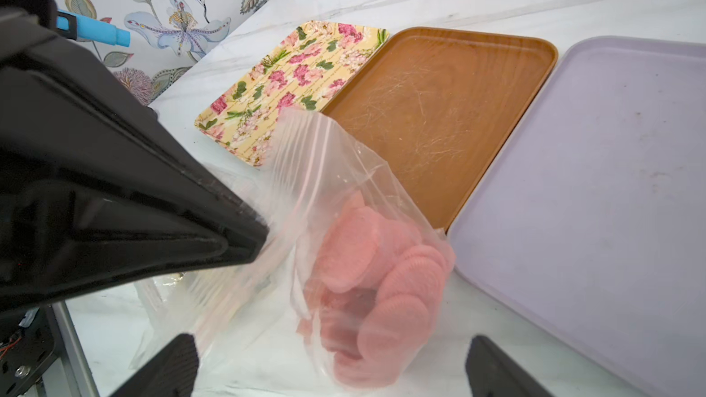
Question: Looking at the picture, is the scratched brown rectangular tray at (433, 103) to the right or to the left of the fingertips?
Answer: right

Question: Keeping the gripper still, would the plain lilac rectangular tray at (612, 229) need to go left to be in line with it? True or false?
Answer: true

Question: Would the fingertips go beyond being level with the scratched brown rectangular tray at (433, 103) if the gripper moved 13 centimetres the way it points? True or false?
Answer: false

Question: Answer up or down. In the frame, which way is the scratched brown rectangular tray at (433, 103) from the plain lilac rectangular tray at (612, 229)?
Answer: up

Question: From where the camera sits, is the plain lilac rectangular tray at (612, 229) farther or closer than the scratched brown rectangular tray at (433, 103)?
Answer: closer

